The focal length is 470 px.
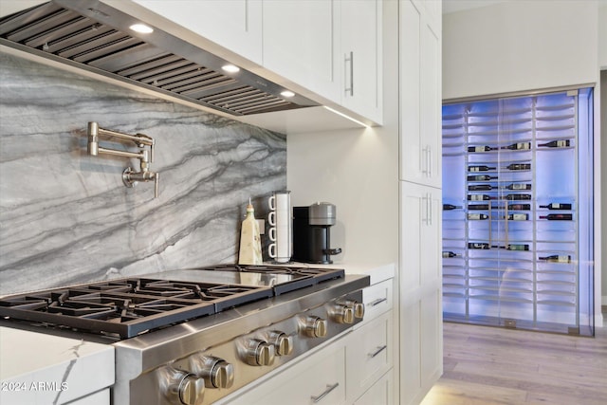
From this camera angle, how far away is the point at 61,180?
1.36 meters

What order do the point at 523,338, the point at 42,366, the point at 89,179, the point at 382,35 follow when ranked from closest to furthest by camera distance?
1. the point at 42,366
2. the point at 89,179
3. the point at 382,35
4. the point at 523,338

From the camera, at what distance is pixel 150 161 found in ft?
5.36

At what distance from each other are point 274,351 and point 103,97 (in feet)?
3.17

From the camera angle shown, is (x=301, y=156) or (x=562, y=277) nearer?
(x=301, y=156)

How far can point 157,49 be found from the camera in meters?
1.28

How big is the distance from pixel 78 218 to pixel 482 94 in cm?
426

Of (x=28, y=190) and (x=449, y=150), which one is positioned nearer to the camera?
(x=28, y=190)

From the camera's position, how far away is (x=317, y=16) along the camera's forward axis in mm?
1736

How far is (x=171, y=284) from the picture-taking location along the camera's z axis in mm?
1392

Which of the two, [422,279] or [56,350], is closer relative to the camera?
[56,350]

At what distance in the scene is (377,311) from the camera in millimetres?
2031

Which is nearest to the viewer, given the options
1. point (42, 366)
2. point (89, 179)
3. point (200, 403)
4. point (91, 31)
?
point (42, 366)

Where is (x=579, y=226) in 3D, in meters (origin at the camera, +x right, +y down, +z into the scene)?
(2.55, 0.22, 4.35)

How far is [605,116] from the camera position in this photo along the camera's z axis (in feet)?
17.9

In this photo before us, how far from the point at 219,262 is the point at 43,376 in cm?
137

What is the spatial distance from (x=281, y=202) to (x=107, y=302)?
1170 mm

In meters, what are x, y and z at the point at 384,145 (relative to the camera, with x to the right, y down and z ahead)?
(0.40, -0.28, 2.31)

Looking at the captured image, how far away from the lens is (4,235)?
121 centimetres

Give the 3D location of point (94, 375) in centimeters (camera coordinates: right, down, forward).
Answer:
(-34, 28, 76)

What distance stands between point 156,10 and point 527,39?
4.47 meters

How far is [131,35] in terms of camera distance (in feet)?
3.89

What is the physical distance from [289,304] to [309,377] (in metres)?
0.28
